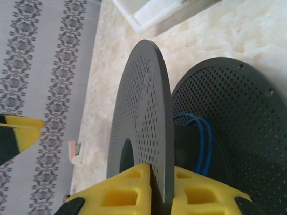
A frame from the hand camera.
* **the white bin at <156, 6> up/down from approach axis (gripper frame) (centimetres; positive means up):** 7
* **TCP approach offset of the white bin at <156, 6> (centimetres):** 20
